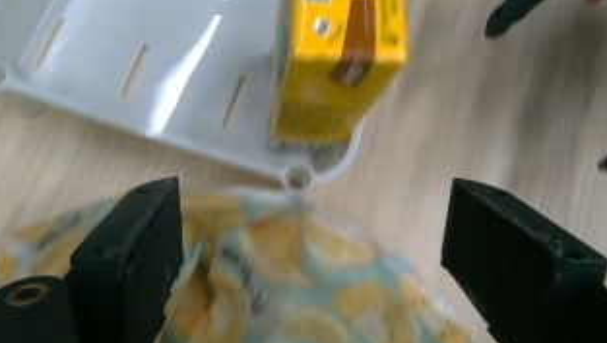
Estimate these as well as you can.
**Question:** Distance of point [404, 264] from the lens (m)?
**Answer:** The depth of point [404, 264] is 0.200 m.

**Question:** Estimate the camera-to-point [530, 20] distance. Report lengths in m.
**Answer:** From the viewpoint of this photo, point [530, 20] is 0.291 m away.

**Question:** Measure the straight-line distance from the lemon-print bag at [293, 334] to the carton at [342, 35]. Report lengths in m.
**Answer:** Straight-line distance, the lemon-print bag at [293, 334] to the carton at [342, 35]: 0.117 m.

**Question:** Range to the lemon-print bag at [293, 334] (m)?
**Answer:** The lemon-print bag at [293, 334] is at a depth of 0.170 m.

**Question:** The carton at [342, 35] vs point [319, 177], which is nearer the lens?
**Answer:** Checking the carton at [342, 35] against point [319, 177], the one with less depth is the carton at [342, 35].

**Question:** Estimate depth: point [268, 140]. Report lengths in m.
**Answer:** The distance from the camera to point [268, 140] is 0.246 m.

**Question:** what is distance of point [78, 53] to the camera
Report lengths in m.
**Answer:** The camera is separated from point [78, 53] by 0.247 m.

